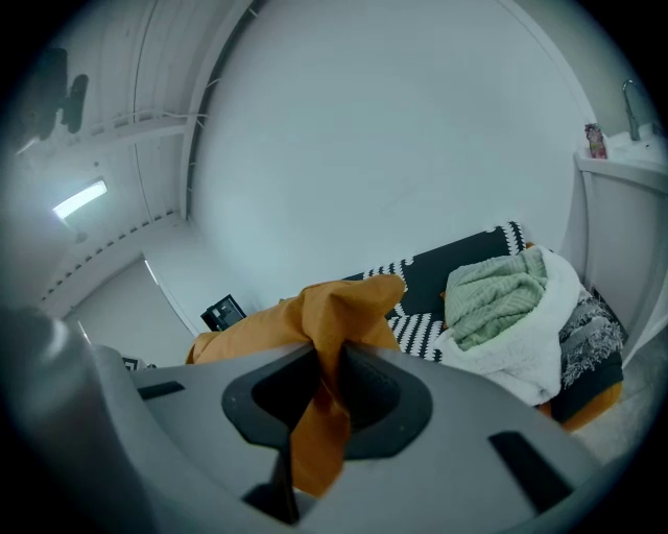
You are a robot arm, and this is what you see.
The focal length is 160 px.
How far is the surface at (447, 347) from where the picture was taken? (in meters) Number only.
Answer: 0.442
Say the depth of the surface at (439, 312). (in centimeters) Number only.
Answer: 69.0
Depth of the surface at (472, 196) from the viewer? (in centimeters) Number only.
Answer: 49.3
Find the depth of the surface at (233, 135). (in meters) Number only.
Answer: 0.942
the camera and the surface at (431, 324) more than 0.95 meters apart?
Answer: no
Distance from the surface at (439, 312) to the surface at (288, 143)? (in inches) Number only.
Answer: 49.6
